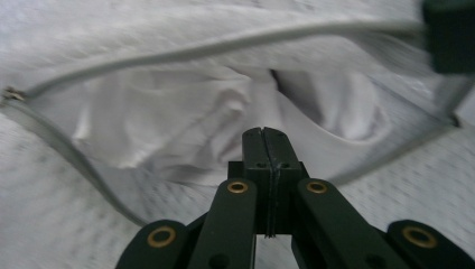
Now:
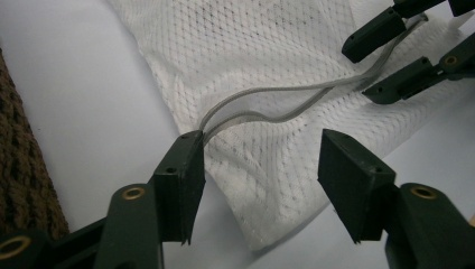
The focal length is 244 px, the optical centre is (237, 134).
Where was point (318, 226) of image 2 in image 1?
out of view
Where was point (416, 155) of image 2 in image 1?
out of view
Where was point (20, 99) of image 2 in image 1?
out of view
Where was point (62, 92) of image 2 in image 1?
out of view
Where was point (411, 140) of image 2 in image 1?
out of view
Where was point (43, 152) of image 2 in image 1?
out of view
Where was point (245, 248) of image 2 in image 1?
out of view
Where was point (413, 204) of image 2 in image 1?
on the gripper
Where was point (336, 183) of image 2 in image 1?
on the gripper
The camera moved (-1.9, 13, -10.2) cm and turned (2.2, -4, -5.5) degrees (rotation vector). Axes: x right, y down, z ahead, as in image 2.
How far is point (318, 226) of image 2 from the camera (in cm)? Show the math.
Same point in image 1: out of view, so can't triangulate
Estimated depth ≈ 13.0 cm
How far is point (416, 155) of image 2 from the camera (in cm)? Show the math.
Same point in image 1: out of view, so can't triangulate
Estimated depth ≈ 15.7 cm
